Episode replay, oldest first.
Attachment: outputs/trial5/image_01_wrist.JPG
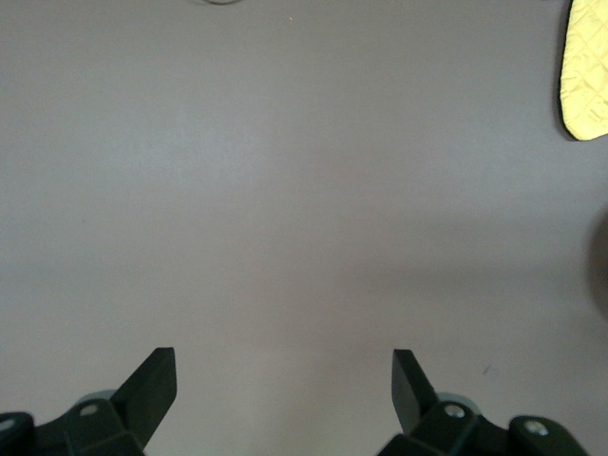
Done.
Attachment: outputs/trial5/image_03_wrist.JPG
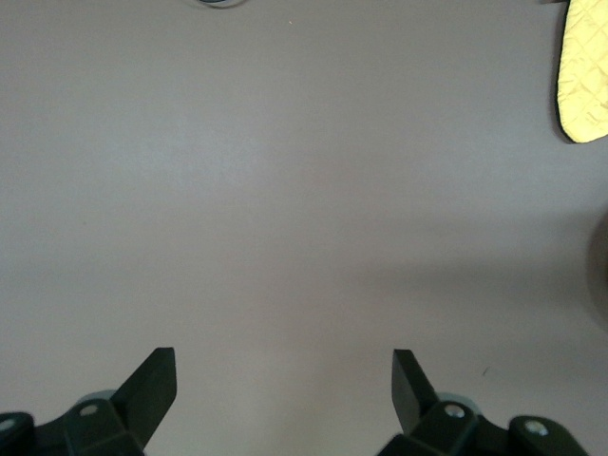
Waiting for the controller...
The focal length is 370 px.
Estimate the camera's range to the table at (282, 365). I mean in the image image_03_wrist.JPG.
About 66.0 cm from the camera.
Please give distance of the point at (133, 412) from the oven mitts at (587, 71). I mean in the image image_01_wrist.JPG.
Straight line: 72.9 cm.
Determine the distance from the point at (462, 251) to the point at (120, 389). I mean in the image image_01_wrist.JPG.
Roughly 59.9 cm.
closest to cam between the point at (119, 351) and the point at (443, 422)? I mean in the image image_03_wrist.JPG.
the point at (443, 422)
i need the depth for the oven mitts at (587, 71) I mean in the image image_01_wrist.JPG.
Roughly 56.4 cm from the viewpoint.
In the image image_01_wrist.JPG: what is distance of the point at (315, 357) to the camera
Its depth is about 65.5 cm.
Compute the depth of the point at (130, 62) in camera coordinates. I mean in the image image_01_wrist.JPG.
Somewhere near 59.2 cm.
